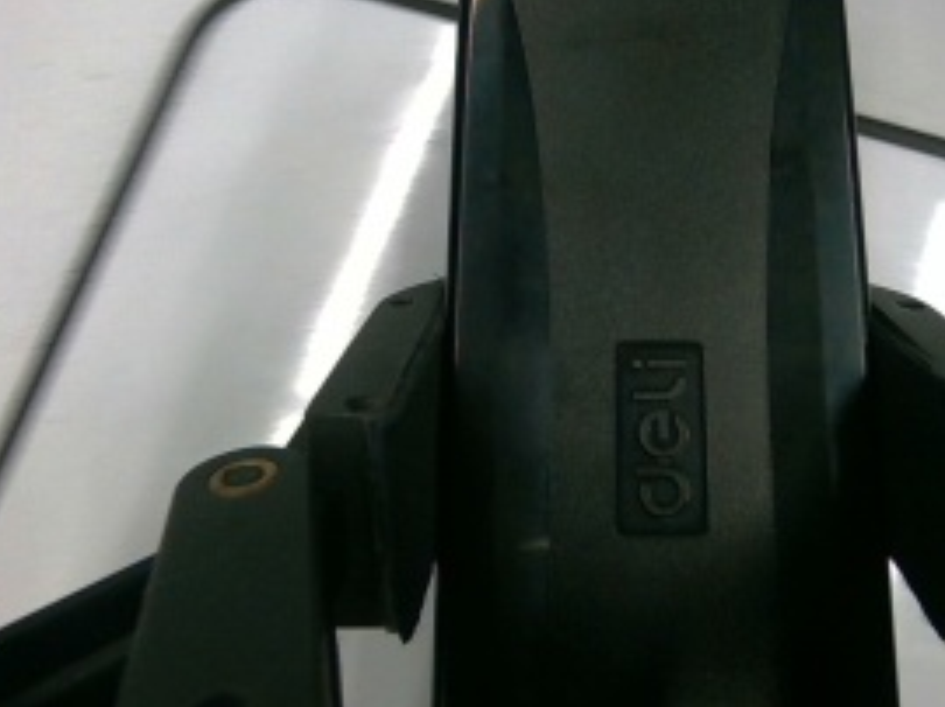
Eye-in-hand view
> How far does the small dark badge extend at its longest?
1.9 cm
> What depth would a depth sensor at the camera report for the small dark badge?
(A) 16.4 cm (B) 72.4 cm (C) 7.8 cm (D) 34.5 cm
(C) 7.8 cm
